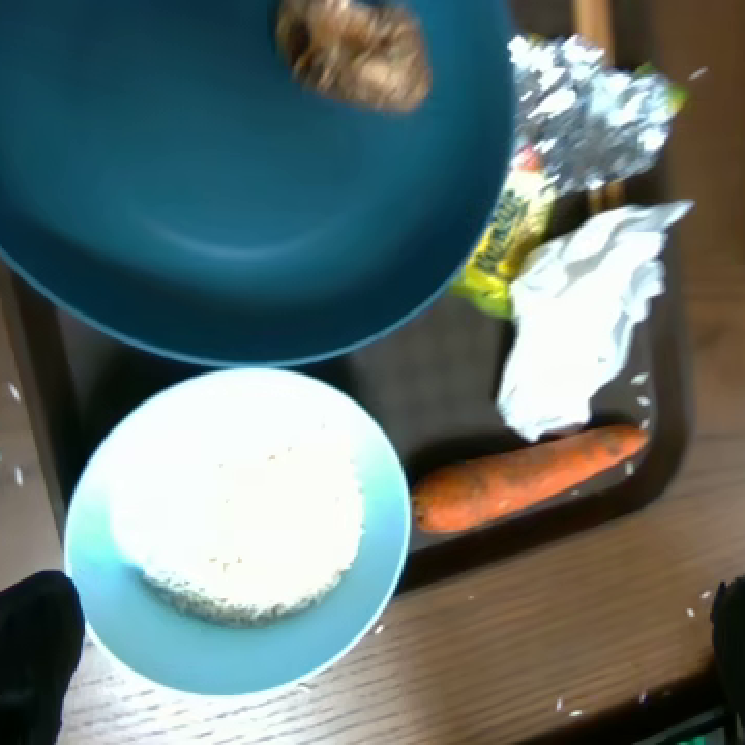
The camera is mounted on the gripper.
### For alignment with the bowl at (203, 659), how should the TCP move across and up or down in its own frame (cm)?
7 cm left / 14 cm down

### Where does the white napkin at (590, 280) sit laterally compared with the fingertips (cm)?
9 cm right

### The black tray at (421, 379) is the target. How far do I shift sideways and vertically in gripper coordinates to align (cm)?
1 cm right / 7 cm down

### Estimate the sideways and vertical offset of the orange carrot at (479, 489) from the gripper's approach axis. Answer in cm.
3 cm right / 10 cm down

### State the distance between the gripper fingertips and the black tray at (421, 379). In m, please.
0.21 m

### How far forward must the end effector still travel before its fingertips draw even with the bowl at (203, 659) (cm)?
11 cm

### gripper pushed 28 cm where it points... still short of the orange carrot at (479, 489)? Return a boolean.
False

